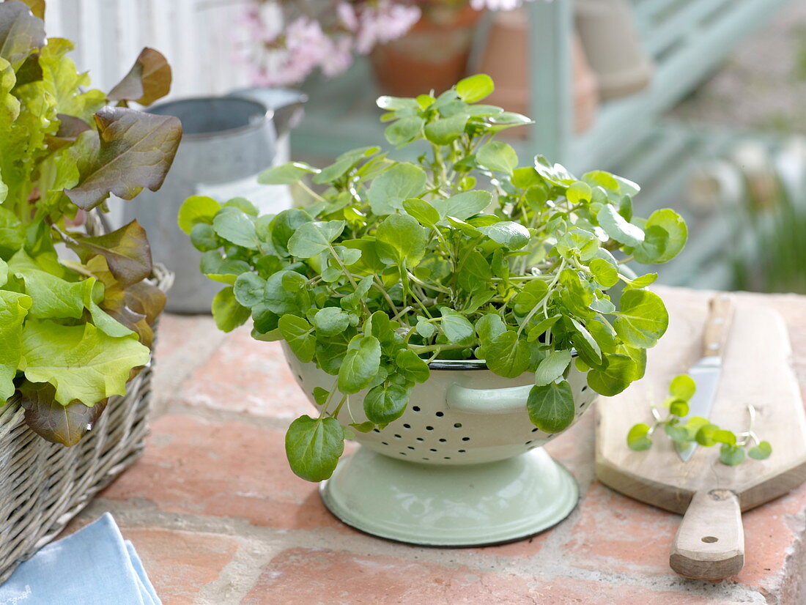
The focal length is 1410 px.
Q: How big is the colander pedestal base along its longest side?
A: 15.2 centimetres
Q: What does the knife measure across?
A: 1.9 centimetres
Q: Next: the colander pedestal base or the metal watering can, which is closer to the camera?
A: The colander pedestal base
